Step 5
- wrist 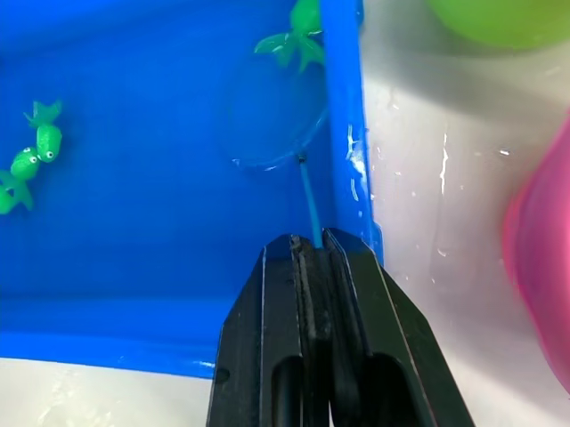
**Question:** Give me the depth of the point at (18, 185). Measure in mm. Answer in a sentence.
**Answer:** The point at (18, 185) is at a depth of 211 millimetres.

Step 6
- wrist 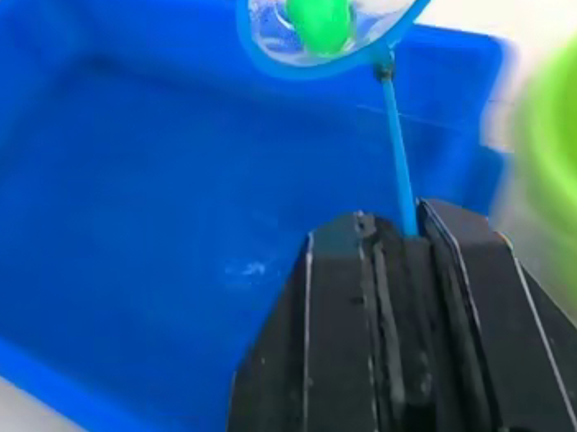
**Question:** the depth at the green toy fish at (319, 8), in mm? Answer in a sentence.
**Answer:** The green toy fish at (319, 8) has a depth from the camera of 185 millimetres.

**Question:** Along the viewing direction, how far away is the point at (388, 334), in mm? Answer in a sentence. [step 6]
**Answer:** From the look of it, the point at (388, 334) is 65 millimetres from the camera.

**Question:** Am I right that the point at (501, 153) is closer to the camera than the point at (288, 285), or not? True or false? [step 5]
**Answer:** False.

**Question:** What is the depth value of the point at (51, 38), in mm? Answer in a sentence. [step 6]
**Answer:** The distance between the lens and the point at (51, 38) is 403 millimetres.

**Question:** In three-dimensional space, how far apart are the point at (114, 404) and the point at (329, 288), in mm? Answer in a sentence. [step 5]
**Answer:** The estimated distance from the point at (329, 288) to the point at (114, 404) is 220 millimetres.

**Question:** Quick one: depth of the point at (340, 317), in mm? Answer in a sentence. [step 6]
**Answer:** The point at (340, 317) has a depth from the camera of 65 millimetres.

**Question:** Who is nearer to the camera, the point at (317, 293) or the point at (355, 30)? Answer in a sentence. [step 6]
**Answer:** Between the point at (317, 293) and the point at (355, 30), the one that comes first in depth is the point at (317, 293).

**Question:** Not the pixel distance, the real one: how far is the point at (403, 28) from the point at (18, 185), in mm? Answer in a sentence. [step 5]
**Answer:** The point at (403, 28) and the point at (18, 185) sit about 240 millimetres from each other.

